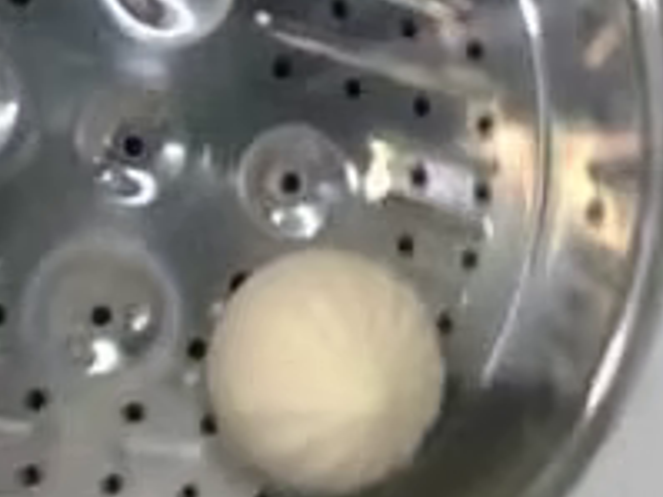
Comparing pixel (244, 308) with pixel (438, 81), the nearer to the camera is pixel (244, 308).
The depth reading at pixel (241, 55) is 35.0 centimetres.
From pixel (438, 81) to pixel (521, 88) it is 3.1 centimetres.
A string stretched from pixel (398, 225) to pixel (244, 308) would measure 7.1 centimetres.
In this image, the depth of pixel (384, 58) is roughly 36.6 centimetres.
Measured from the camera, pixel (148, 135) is 34.1 centimetres away.
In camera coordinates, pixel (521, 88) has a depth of 38.1 centimetres.
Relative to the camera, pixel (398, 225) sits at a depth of 36.7 centimetres.
